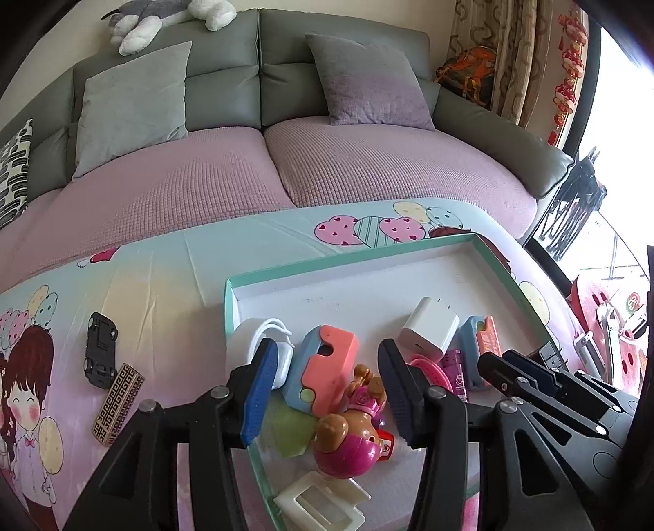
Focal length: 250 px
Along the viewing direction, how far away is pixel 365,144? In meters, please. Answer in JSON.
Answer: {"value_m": 0.516}
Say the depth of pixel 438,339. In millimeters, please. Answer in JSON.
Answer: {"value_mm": 184}
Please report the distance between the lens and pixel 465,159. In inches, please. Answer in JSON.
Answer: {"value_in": 22.6}
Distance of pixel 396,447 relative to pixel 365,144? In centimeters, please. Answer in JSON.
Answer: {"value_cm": 57.2}
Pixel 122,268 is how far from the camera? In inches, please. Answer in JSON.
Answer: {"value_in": 9.3}
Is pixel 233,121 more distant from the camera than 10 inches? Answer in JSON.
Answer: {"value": true}
